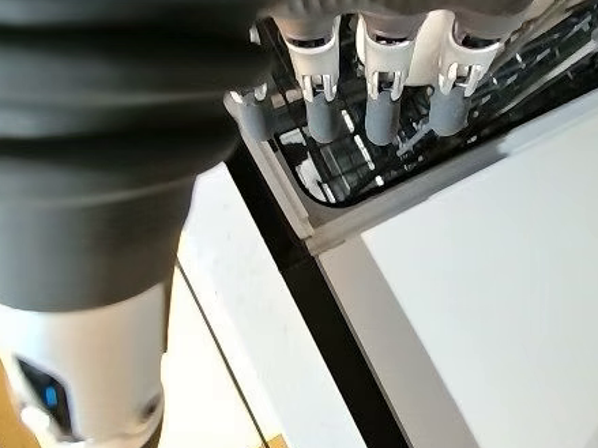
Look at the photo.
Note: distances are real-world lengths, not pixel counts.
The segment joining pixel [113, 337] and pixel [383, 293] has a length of 212 millimeters.
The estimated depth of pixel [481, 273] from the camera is 280 millimeters.
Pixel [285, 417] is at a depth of 218 millimeters.
